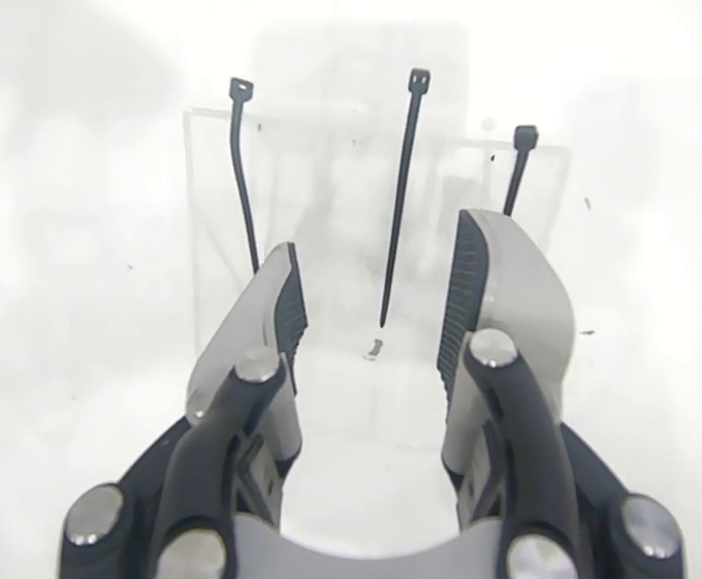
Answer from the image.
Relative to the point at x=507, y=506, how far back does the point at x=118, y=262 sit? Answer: Approx. 11.7 centimeters
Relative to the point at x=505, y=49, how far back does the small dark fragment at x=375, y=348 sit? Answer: Approx. 5.1 centimeters
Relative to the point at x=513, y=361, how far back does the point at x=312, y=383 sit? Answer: Approx. 11.0 centimeters
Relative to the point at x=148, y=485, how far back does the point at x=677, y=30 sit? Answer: Approx. 3.9 centimeters
